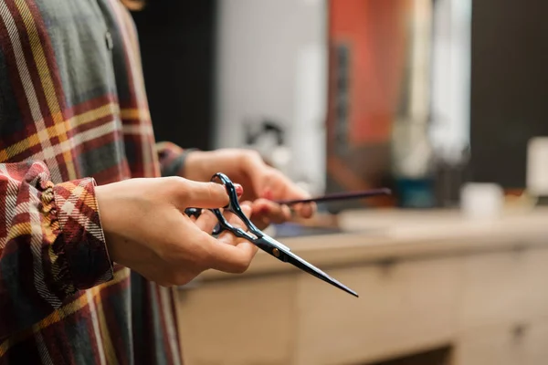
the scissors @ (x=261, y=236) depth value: 79.2 centimetres
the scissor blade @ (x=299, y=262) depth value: 75.1 centimetres
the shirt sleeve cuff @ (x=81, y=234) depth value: 72.1 centimetres
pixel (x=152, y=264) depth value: 74.8 centimetres
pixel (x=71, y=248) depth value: 72.2 centimetres
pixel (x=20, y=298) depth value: 72.2 centimetres
